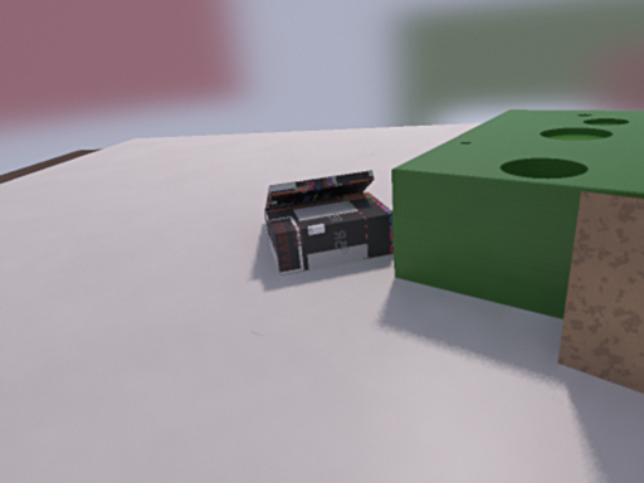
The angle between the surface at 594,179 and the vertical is 89°.
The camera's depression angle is 23°.
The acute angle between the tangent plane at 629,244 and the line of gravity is 0°.
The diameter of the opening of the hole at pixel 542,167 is 0.03 metres.
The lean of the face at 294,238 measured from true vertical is 1°.
